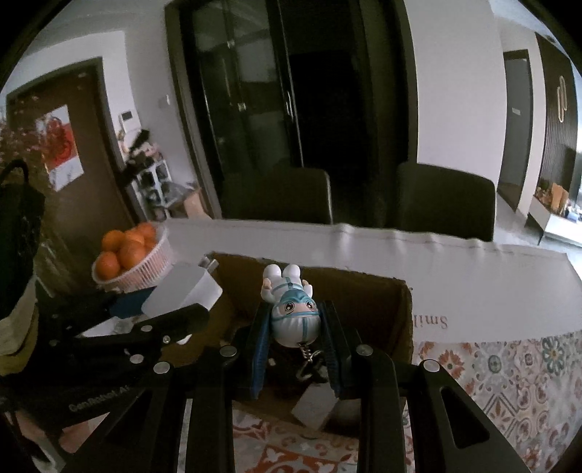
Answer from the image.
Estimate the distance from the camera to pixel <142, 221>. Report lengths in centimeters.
Around 169.1 centimetres
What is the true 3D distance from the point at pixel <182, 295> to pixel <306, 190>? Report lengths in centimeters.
Around 51.5 centimetres
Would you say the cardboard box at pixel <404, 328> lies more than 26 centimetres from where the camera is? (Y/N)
N
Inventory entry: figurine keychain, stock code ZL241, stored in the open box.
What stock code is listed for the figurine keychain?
The stock code listed for the figurine keychain is ZL241.
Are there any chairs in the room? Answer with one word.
Yes
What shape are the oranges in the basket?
The oranges are round.
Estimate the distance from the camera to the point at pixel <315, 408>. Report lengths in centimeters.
Around 21.6 centimetres
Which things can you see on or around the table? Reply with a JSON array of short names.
["open box", "small figurine", "oranges", "basket", "chairs", "patterned table covering"]
